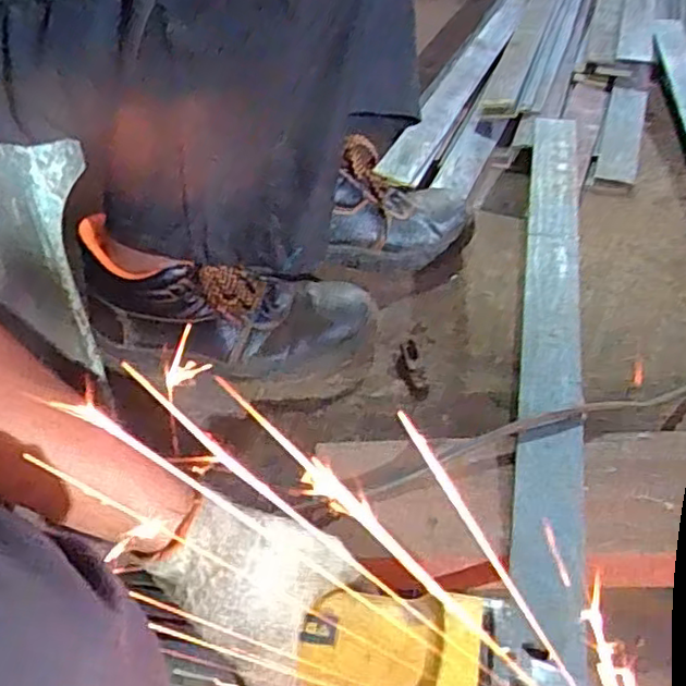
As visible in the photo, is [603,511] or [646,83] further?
[646,83]

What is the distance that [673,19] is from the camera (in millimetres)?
1140

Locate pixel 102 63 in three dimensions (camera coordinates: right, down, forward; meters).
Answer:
(-0.137, -0.159, 0.400)

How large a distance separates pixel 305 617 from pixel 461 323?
382 millimetres

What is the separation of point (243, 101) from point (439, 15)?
1070mm

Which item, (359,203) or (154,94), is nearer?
(154,94)

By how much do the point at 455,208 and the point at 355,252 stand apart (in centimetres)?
12.5

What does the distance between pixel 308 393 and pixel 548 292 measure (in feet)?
0.76

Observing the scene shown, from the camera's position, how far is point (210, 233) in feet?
1.66

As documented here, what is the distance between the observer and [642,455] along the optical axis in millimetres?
504

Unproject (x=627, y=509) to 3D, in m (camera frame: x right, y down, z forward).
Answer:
(0.190, 0.111, 0.469)

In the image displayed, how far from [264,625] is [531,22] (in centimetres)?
113.8

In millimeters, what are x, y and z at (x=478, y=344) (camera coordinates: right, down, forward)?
(128, 2, 661)

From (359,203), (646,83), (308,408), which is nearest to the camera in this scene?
(308,408)

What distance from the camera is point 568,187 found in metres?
0.71

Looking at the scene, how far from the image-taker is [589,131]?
0.91 meters

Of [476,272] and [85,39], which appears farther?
[476,272]

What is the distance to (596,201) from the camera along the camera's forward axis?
2.714 feet

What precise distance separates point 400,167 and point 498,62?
32.9 cm

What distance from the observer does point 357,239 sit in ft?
2.32

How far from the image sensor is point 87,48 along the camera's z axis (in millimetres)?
393

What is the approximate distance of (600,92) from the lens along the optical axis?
977 mm

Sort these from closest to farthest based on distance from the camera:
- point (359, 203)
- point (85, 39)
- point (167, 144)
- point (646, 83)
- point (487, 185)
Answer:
point (85, 39), point (167, 144), point (359, 203), point (487, 185), point (646, 83)
